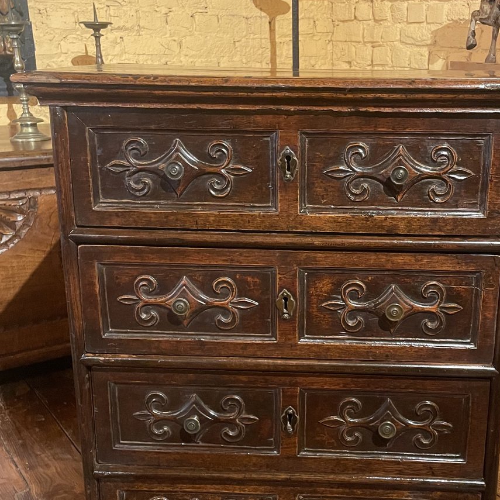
**Question:** How far does the camera sit from the carved rosette ornament at (398,173)? Roughly is fine. Answer in a sentence.
**Answer:** The carved rosette ornament at (398,173) sits about 1.5 m away.

**Question:** Can you tell me which is farther away, the metal object on table at (97,34) or the carved drawer front at (289,304)? Answer in a sentence.
**Answer:** The metal object on table is further.

**Question:** Checking: how far is the spot at (340,13) from my camera right now? Roughly is fine. Tell me briefly.
**Answer:** Looks like 3.4 m.

**Question:** Tell me the distance from the camera to the dark brown wood drawer at (324,178). Roughly is fine. Answer in a sentence.
**Answer:** The camera is 1.5 m from the dark brown wood drawer at (324,178).

**Question:** Report the depth value at the spot at (31,193). Roughly is fine. Answer in a sentence.
**Answer:** The spot at (31,193) sits about 2.4 m away.

**Question:** What's the distance to the spot at (426,355) from the camera position? Roughly is fine. Tell me briefly.
**Answer:** Depth: 1.6 m.

**Question:** Give me the range from the camera to the spot at (65,88). Roughly is fine. Tell me briefly.
**Answer:** About 1.5 m.

